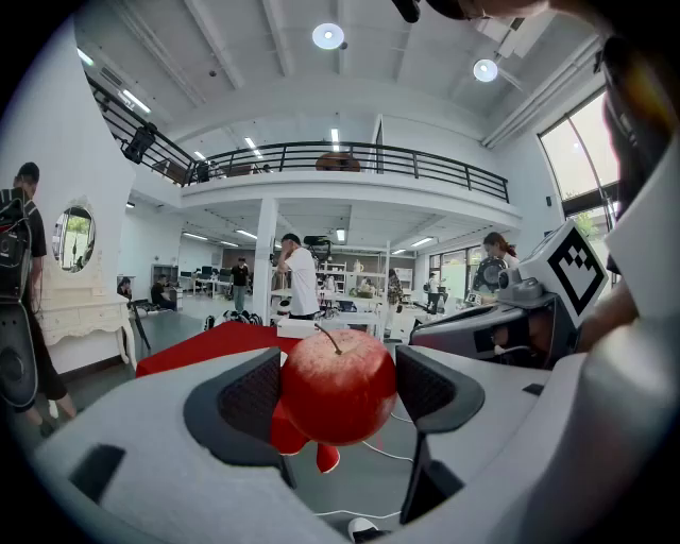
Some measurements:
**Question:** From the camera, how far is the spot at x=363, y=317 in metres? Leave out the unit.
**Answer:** 2.88

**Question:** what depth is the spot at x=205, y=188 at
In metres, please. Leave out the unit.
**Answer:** 2.52

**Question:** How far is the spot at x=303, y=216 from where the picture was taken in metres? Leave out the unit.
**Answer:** 4.14

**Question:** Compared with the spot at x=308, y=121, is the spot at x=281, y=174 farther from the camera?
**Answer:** no

